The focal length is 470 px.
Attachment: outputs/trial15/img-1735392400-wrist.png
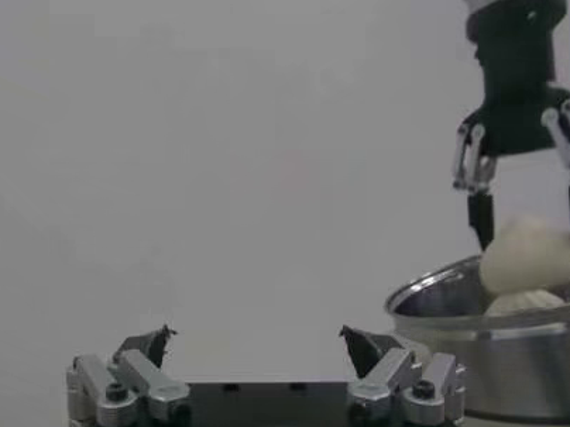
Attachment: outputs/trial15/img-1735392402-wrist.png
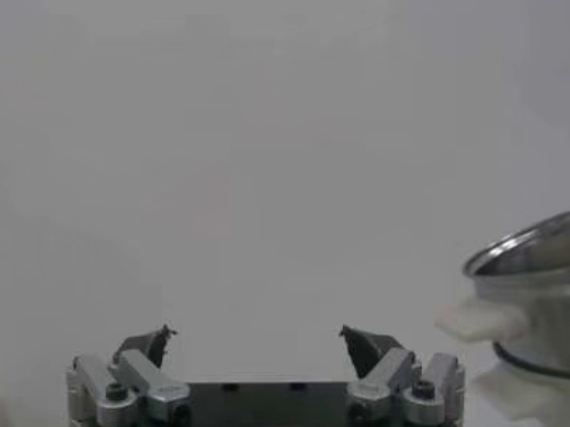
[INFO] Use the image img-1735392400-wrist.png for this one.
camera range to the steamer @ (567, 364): 28.4 cm.
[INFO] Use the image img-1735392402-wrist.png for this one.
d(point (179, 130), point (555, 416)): 55.7 cm.
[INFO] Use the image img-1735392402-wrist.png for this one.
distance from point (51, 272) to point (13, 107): 26.0 cm.
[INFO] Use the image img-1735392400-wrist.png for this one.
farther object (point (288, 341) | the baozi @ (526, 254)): Point (288, 341).
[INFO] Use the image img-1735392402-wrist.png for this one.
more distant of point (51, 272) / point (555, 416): Point (51, 272).
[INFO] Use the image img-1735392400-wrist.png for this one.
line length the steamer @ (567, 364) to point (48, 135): 66.9 cm.
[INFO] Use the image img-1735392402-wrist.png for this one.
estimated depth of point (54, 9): 67.7 cm.
